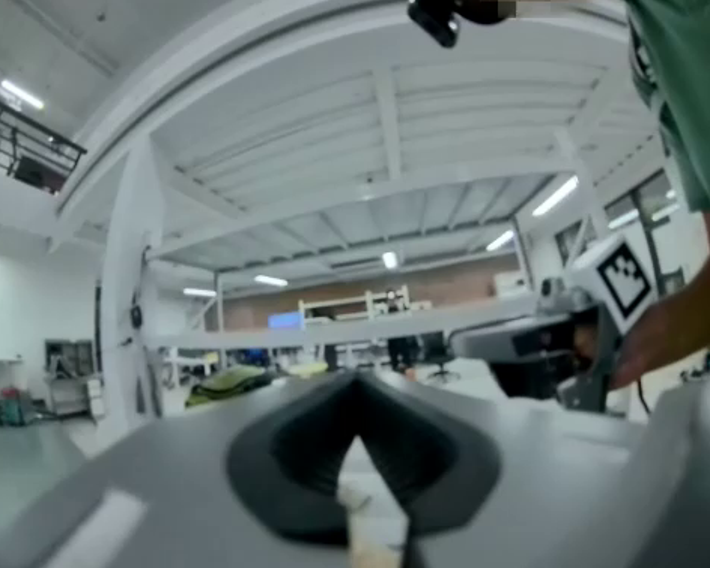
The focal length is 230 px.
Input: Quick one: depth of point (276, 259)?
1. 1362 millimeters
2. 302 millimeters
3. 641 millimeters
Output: 1. 1362 millimeters
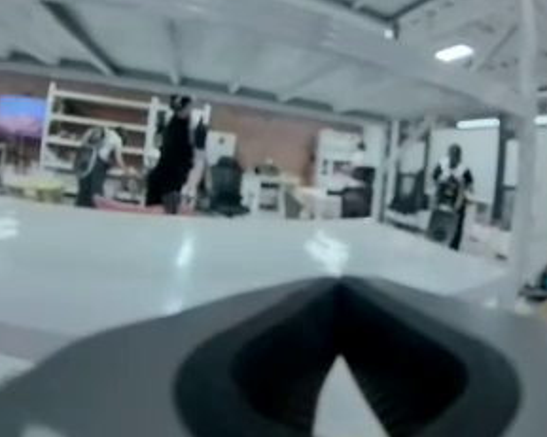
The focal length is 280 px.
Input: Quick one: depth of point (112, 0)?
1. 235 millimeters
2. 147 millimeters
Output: 1. 235 millimeters
